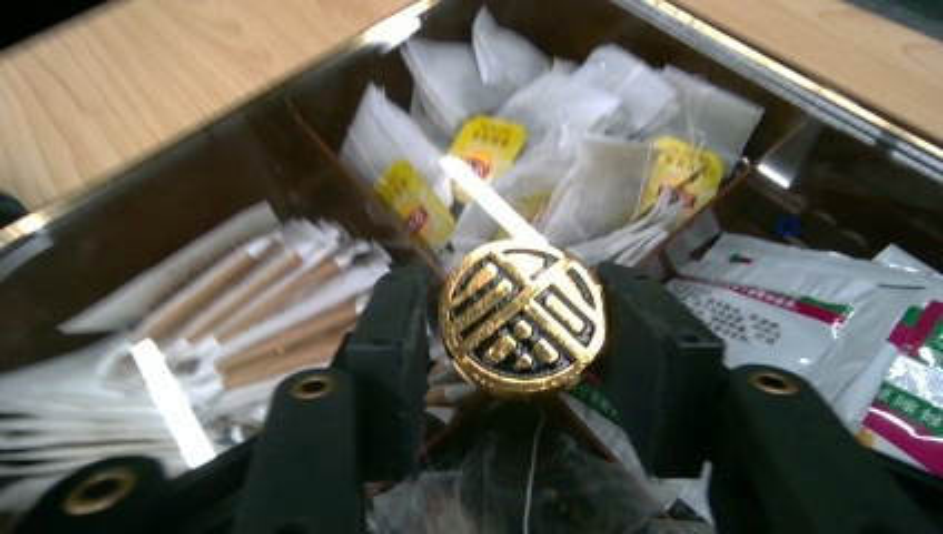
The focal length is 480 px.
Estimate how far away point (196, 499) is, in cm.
5.9
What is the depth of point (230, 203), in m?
0.17
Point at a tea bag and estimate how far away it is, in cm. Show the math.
Pixel: (597, 194)
Endpoints: (566, 177), (635, 212)
Size in pixels = sqrt((635 - 566)**2 + (212 - 177)**2) = 77 px
Actual size ~ 2.4 cm
Distance = focal length * actual size / size in pixels = 480 * 2.4 / 77 = 15.0 cm
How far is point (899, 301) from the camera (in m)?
0.12
